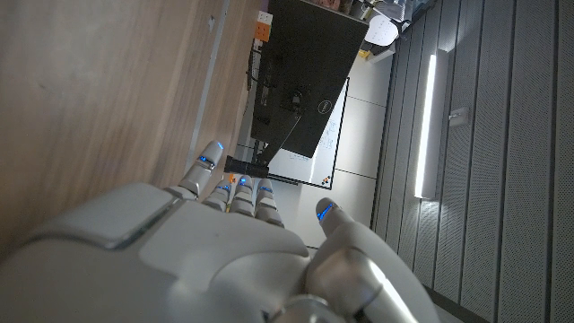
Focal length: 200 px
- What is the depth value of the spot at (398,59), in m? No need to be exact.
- 2.4m
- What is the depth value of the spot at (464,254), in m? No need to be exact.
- 1.3m
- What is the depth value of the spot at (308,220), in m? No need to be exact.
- 2.2m
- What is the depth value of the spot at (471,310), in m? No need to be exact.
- 1.2m
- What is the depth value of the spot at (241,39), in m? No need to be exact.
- 0.4m
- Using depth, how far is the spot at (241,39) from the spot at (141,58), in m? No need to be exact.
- 0.3m
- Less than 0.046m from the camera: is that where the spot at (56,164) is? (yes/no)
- no
